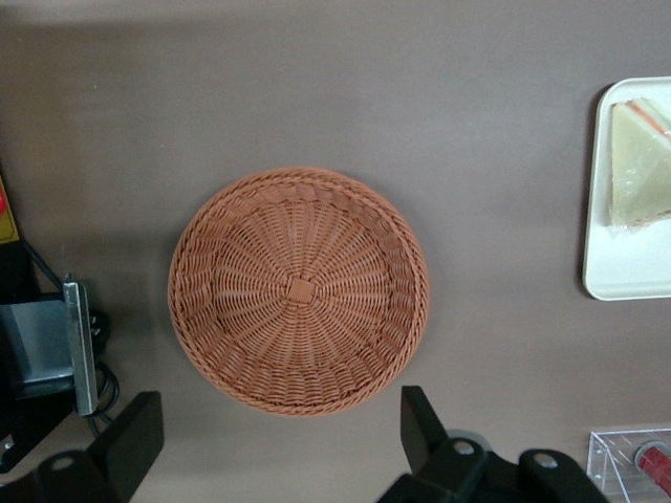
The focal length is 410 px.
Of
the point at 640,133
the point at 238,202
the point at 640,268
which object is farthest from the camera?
the point at 640,268

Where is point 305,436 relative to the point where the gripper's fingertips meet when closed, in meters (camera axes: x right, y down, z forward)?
(-0.033, 0.195, 0.396)

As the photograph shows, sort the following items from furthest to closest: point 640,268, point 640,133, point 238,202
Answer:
point 640,268, point 640,133, point 238,202

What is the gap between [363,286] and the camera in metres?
0.500

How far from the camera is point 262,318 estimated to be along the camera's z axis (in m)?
0.508

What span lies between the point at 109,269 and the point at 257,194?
22.1 centimetres

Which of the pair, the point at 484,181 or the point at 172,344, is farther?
the point at 172,344

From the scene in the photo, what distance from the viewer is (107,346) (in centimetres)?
52.4

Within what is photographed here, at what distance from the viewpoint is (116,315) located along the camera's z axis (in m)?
0.516

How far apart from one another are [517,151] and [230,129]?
34.1cm

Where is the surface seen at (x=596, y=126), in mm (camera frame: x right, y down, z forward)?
(305, -155, 479)

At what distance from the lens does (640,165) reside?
48.8 centimetres

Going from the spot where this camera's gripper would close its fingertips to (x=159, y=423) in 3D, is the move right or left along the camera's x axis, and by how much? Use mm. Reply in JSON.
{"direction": "left", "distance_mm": 51}

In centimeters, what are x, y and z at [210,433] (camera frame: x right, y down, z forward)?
(-17.6, 24.2, 55.5)

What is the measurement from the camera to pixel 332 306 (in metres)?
0.505

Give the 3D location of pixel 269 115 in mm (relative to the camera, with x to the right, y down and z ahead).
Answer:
(-79, -163, 469)

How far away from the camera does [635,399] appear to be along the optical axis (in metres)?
0.559

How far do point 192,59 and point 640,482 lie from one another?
822 mm

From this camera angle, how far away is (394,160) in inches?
19.01

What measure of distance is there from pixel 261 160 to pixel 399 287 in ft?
0.727

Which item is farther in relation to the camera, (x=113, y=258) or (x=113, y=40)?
(x=113, y=258)

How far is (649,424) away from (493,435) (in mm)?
219

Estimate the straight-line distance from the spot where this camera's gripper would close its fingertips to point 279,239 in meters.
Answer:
0.334

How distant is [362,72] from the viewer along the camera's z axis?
18.16 inches

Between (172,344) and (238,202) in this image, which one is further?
(172,344)

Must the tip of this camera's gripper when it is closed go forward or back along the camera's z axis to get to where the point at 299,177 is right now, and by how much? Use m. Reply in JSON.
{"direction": "forward", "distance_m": 0.261}

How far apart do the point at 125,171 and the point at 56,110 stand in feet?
0.324
